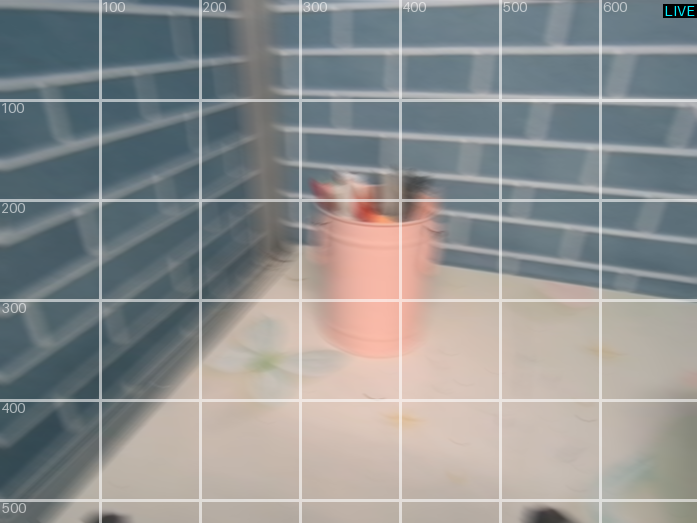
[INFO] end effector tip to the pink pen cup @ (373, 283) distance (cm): 25.7
